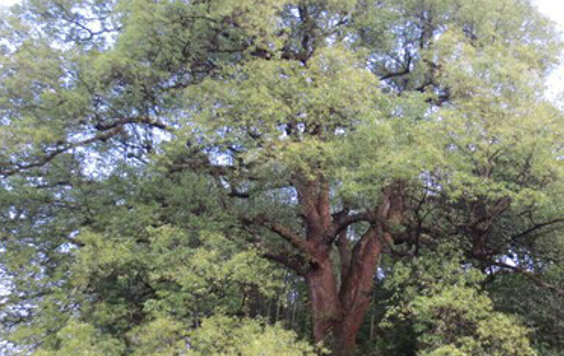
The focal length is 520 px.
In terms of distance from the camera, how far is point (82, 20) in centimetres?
1080

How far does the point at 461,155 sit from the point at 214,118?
3.88m

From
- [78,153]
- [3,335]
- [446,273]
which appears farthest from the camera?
[78,153]

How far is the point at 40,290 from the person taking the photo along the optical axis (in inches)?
340

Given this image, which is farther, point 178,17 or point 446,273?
point 178,17

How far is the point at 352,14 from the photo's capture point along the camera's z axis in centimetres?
1100

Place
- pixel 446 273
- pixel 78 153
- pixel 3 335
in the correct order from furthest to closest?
pixel 78 153 > pixel 3 335 > pixel 446 273

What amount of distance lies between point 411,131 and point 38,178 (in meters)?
6.55

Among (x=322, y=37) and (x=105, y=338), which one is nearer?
(x=105, y=338)

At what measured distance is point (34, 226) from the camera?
31.0ft

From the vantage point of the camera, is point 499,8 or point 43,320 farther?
point 499,8

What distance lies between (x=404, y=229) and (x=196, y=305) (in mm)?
3842

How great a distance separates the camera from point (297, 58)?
34.4 ft

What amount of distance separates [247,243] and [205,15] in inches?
149

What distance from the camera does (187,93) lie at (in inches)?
347

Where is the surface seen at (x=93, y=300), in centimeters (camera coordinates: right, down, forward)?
(-297, 198, 871)

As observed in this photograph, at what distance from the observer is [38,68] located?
938cm

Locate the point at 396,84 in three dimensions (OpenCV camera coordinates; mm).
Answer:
(2588, -2109, 11481)

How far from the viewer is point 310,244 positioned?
10.2 metres

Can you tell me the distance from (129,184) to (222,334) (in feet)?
12.1

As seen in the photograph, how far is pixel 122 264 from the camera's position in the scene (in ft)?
26.0

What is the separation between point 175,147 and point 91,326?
2846mm

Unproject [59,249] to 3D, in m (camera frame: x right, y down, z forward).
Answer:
(-3.75, 1.24, 9.44)
